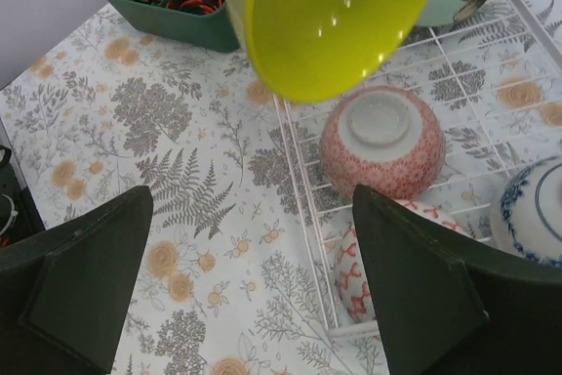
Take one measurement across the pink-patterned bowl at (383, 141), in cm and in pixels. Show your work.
Actual span ≈ 10.6 cm
Opposite edges: (321, 138), (445, 146)
Apparent span = √((445 − 321)² + (146 − 138)²) = 124 px
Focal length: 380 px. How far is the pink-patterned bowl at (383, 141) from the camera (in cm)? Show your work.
Depth = focal length × actual span / apparent span = 380 × 10.6 / 124 = 32.5 cm
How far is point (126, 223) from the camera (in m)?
0.119
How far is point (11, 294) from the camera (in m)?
0.064
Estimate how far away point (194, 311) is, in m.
0.401
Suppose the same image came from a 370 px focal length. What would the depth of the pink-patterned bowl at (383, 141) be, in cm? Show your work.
Depth = focal length × actual span / apparent span = 370 × 10.6 / 124 = 31.6 cm
